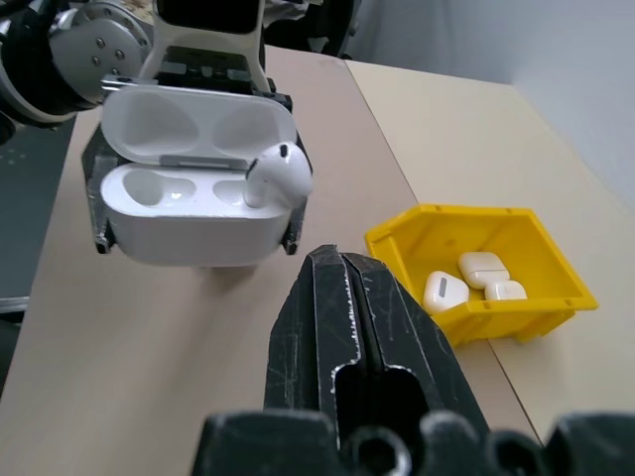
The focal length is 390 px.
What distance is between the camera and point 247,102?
11.3cm

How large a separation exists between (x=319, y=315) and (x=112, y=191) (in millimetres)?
70

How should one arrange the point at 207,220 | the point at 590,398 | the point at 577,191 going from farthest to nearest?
the point at 577,191, the point at 590,398, the point at 207,220

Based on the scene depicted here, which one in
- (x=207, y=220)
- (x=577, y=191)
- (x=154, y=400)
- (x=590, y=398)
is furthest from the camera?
(x=577, y=191)

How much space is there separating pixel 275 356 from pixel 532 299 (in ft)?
1.028

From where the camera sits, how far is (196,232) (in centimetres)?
10.4

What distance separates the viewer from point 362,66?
2.244 feet

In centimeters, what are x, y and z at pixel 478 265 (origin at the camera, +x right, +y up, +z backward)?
(16.7, -2.8, -39.7)

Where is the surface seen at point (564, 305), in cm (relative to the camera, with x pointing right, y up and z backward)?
(20.8, -5.6, -32.3)

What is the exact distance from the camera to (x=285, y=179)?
97 millimetres

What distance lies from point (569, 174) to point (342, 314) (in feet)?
2.287

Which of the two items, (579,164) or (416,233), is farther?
(579,164)

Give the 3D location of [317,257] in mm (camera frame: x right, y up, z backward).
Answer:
(1, -4, -81)

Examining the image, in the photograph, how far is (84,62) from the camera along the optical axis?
219mm

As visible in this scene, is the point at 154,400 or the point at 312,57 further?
the point at 312,57

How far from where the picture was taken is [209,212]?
102 mm

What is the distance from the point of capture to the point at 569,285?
35.4 centimetres

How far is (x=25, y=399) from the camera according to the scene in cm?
23.7

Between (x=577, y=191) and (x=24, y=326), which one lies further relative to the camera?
(x=577, y=191)

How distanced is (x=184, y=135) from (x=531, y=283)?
377mm

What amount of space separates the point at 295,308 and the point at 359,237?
33.7 cm

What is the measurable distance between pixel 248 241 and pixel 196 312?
217 millimetres

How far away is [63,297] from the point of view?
28.5 centimetres
